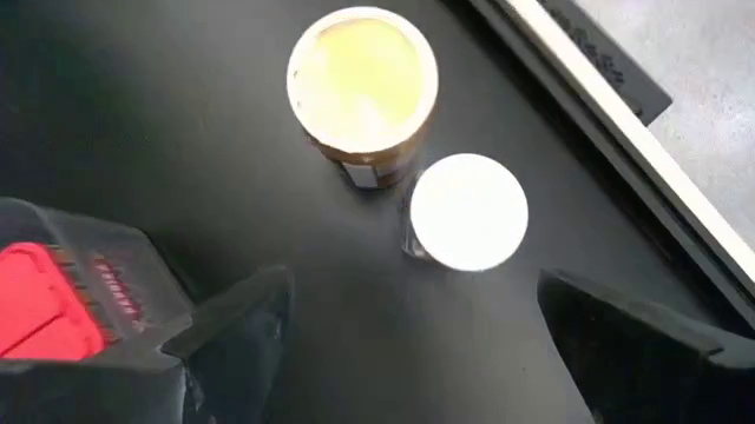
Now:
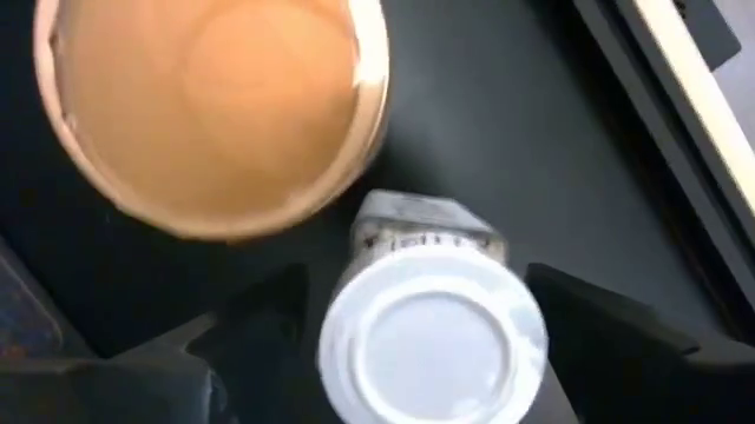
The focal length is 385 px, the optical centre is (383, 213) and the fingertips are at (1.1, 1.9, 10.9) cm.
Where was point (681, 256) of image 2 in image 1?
[639, 233]
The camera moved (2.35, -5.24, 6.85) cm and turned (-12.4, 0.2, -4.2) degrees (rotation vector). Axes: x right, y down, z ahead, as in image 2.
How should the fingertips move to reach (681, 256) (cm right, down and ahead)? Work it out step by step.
Match in image 1: (639, 233)
Lens distortion: small
With the camera's turn undone = (639, 233) rotated by (12.4, -0.2, 4.2) degrees = (640, 168)
Disparity in y = 168 - 256 = -88 px
Pixels from centre = 168 - 213 = -45 px
Depth = (focal length * move down - pixels from centre * move ahead) / disparity = (385 * (-5.24) - (-45) * 6.85) / (-88) = (-2017.4 - (-308.25)) / (-88) = -1709.15 / (-88) = 19.4 cm
Right of the camera ~ 15.2 cm
Down from the camera ~ 2.2 cm
From the fingertips = (right, down, depth) - fingertips = (15.2, 2.2, 19.4) - (1.1, 1.9, 10.9) = (14.1, 0.3, 8.5) cm
Is that point where the fingertips would close? no
